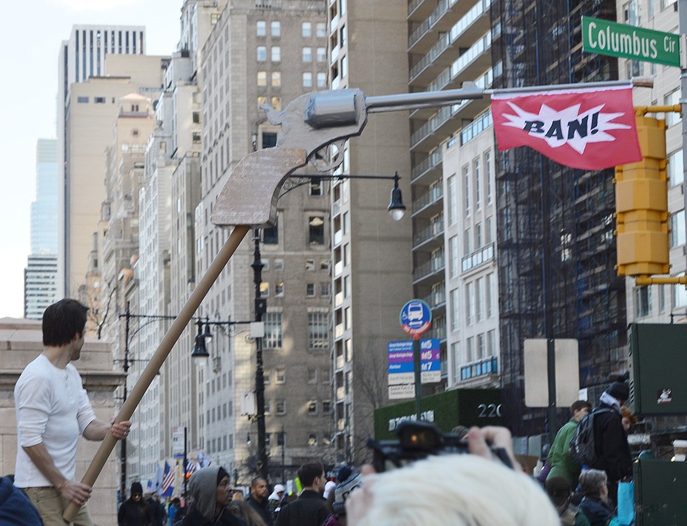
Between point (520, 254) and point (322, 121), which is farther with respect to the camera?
point (520, 254)

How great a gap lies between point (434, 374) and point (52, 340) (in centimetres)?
2222

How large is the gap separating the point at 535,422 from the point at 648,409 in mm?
46328

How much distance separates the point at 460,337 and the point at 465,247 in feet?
16.3

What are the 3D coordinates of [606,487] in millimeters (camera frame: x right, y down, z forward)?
(2101, 1794, 11055)

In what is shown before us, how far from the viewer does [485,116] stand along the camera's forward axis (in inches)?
2874

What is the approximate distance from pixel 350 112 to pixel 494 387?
57.9 metres

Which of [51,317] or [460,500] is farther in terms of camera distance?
[51,317]

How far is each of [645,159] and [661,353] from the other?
2967 millimetres

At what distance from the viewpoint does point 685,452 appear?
13336 mm

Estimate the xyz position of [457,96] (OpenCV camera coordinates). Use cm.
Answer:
(96, -140, 1166)

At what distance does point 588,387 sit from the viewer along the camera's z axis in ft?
169

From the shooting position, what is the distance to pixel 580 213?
57594mm

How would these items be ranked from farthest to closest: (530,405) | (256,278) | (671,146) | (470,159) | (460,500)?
(470,159) → (671,146) → (256,278) → (530,405) → (460,500)

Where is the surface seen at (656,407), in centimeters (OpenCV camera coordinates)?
(254, 117, 1120)

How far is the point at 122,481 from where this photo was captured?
4966 centimetres

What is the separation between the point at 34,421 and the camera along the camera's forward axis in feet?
22.1

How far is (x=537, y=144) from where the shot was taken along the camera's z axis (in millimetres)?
12945

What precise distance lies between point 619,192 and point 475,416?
49.6m

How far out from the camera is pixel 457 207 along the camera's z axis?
78.2m

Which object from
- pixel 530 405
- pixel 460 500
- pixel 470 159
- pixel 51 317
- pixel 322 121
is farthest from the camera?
pixel 470 159

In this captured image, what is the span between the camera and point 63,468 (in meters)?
7.02

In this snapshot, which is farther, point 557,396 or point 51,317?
point 557,396
